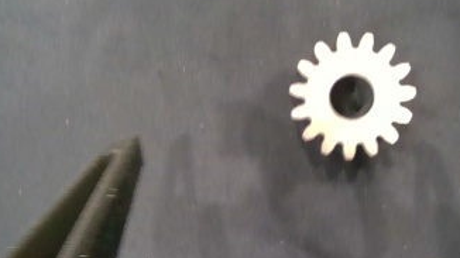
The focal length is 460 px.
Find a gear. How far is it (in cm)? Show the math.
Location: (353, 92)
Edge pixels: (294, 96), (414, 96)
Apparent span = 414 − 294 = 120 px
Real span ≈ 4.3 cm
Depth = focal length × real span / apparent span = 460 × 4.3 / 120 = 16.5 cm
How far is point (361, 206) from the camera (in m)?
0.184
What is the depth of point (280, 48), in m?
0.175
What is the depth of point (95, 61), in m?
0.178
